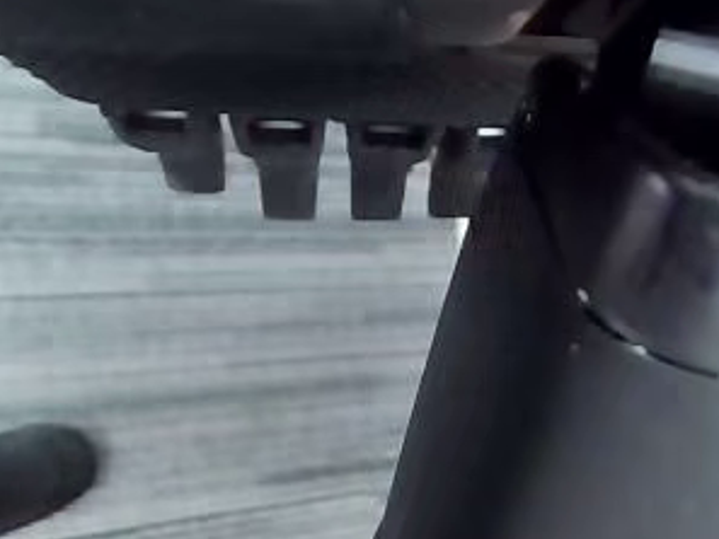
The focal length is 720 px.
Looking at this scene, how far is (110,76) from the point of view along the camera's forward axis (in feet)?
0.267

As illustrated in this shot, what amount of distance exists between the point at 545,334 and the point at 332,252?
0.629m

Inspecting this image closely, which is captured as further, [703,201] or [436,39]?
[436,39]

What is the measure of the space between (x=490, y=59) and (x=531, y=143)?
0.024 meters

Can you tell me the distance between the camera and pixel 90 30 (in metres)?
0.065

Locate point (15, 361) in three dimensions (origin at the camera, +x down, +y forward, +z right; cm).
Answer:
(7.1, 55.9, -26.0)

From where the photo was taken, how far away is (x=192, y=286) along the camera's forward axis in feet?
2.032

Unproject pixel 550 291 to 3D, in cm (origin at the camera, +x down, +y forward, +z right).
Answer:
(0.1, 4.4, 1.2)

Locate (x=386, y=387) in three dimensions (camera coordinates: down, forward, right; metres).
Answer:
(0.109, 0.652, 0.023)

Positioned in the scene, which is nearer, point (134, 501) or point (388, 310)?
point (134, 501)

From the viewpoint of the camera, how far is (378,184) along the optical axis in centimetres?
13.9

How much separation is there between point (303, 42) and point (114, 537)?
1.846 ft

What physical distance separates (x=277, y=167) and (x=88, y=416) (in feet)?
1.576

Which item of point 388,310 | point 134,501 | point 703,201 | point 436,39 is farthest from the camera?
point 388,310

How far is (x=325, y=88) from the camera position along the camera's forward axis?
84 millimetres

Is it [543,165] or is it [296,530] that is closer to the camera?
[543,165]

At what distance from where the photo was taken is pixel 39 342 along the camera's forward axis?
1.864ft

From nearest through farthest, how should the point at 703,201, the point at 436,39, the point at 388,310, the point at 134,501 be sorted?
the point at 703,201, the point at 436,39, the point at 134,501, the point at 388,310

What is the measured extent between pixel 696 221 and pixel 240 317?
0.601 m

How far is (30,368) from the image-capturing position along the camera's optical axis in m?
0.561

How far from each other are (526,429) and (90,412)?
1.883ft

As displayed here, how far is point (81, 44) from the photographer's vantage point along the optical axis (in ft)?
0.228

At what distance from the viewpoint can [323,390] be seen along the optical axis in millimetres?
632
